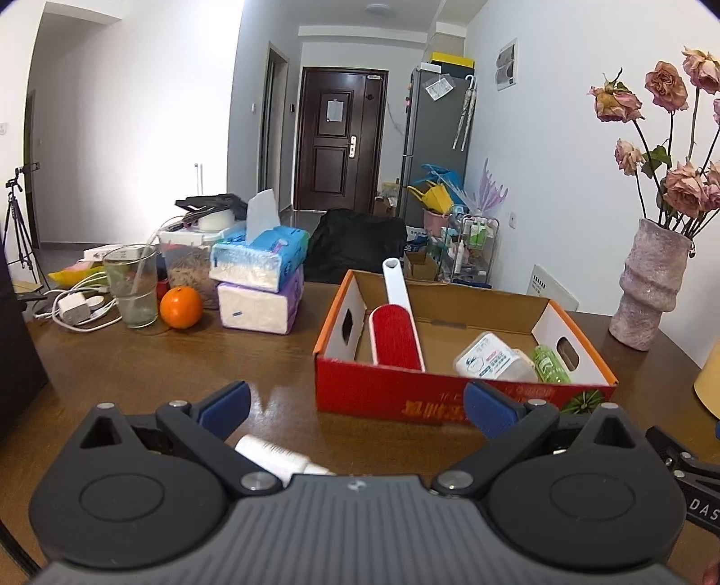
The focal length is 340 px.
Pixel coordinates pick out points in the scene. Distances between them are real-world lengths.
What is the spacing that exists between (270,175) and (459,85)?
92.10 inches

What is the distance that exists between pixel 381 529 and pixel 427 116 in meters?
3.065

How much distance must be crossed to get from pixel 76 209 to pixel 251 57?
7.690ft

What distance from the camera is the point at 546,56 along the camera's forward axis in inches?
46.33

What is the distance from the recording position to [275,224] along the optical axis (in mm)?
484

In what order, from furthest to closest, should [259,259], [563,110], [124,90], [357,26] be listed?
[357,26] → [124,90] → [563,110] → [259,259]

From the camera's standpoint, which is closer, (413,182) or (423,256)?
(423,256)

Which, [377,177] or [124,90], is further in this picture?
[377,177]

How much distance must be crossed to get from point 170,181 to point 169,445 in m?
2.970

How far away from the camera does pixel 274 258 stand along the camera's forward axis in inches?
15.98

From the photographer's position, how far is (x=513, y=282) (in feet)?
5.525

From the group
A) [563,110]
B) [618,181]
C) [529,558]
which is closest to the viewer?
[529,558]

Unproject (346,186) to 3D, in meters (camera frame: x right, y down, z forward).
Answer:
(-0.169, -1.586, 4.490)

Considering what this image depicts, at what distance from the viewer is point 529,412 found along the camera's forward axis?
92 mm

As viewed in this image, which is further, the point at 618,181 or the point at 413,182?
the point at 413,182

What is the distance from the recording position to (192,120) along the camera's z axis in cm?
218.6

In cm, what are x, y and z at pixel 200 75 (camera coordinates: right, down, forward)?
(-125.5, -179.3, 202.2)

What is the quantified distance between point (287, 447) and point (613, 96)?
53.7cm

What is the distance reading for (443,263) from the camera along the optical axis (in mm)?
2245

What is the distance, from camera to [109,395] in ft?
0.961

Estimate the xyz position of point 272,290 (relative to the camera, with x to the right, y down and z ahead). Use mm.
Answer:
(-111, -12, 424)

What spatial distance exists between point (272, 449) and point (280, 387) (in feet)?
0.374

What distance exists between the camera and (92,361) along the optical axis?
33.5 centimetres
